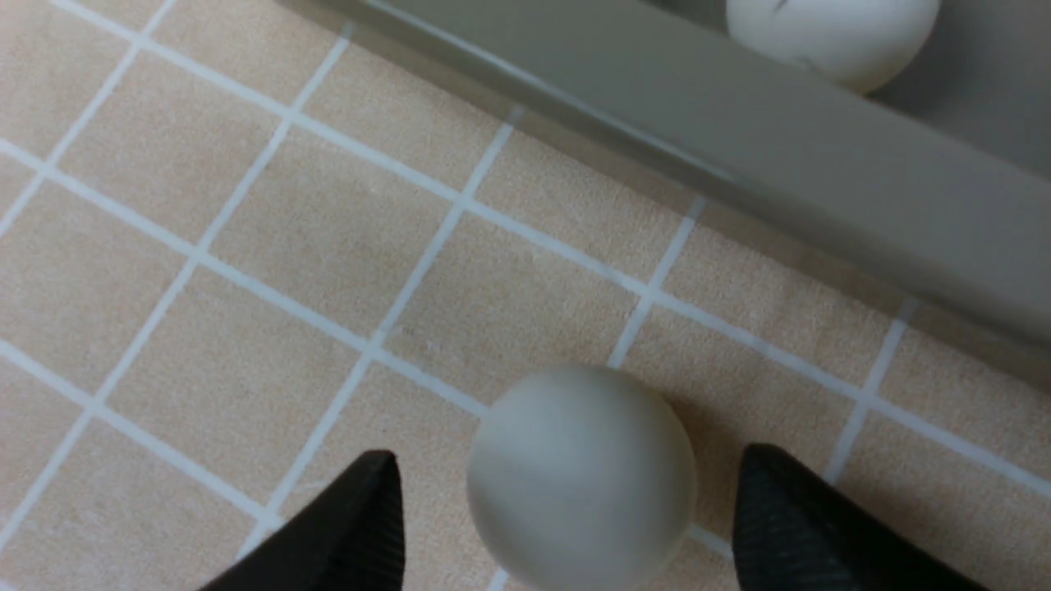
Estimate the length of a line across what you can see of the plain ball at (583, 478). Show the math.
Physical size: about 3.8 cm
Opposite edges: (467, 478), (695, 478)
Size in the image = 695 - 467 = 228 px
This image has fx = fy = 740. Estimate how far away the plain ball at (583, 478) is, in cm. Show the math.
Depth = focal length * physical size / size in the image = 740 * 3.8 / 228 = 12.3 cm
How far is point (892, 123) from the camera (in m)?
0.069
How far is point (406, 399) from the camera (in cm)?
15.8
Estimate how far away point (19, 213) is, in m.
0.178
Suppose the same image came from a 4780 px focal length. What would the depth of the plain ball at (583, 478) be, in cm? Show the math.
Depth = focal length * physical size / size in the image = 4780 * 3.8 / 228 = 79.7 cm
